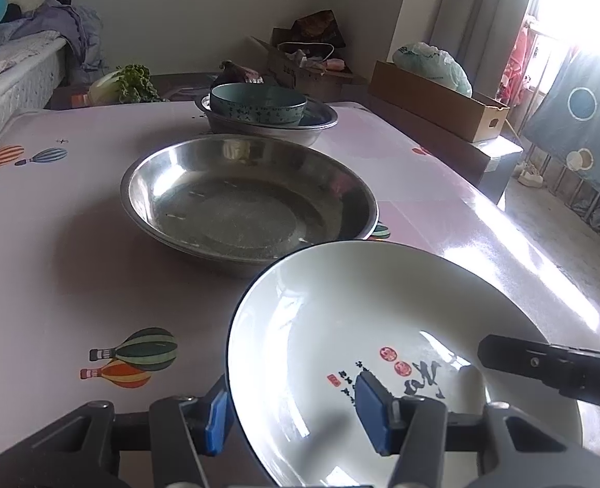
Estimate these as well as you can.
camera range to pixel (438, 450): 7 centimeters
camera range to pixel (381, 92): 115 centimeters
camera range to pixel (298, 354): 17 centimeters
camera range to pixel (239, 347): 15 centimeters
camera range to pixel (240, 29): 176 centimeters
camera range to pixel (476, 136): 101 centimeters
